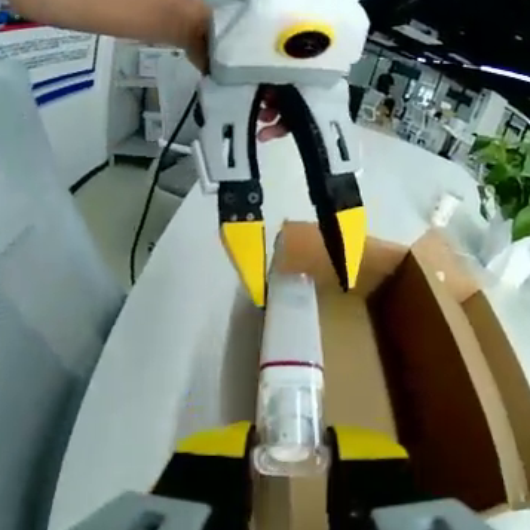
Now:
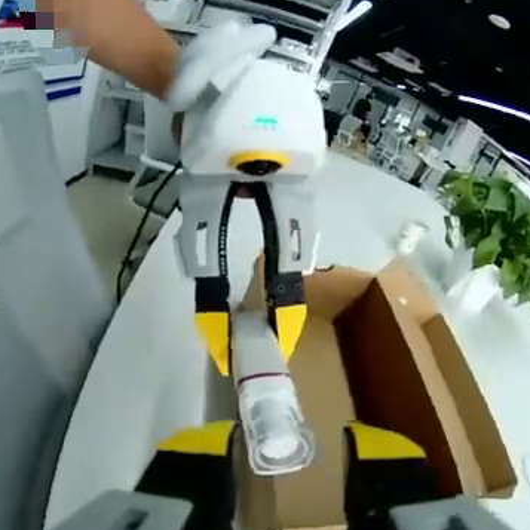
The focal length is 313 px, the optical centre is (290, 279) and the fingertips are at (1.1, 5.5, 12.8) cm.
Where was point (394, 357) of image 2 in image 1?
[432, 338]
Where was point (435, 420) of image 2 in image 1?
[479, 411]
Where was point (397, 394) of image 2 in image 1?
[437, 380]
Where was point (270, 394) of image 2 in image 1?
[291, 387]
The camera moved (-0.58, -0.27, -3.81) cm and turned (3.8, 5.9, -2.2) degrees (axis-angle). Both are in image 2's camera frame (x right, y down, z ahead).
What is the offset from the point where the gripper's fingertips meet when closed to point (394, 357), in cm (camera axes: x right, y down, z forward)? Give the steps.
Same point in image 1: (432, 338)
Lens distortion: too large to triangulate
Estimated depth: about 31.9 cm
Right of the camera: about 11.2 cm
Down from the camera: about 8.4 cm
From the fingertips = (right, down, depth) - fingertips = (11.2, 8.4, 31.9) - (1.1, 5.5, 12.8) = (10.1, 2.9, 19.1) cm
Would closing now pinch that exact spot? no
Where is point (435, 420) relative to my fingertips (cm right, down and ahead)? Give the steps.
Same point in image 1: (479, 411)
Lens distortion: too large to triangulate
Estimated depth: about 23.5 cm
Right of the camera: about 12.8 cm
Down from the camera: about 12.5 cm
From the fingertips = (right, down, depth) - fingertips = (12.8, 12.5, 23.5) - (1.1, 5.5, 12.8) = (11.7, 7.0, 10.7) cm
Would closing now pinch that exact spot? no
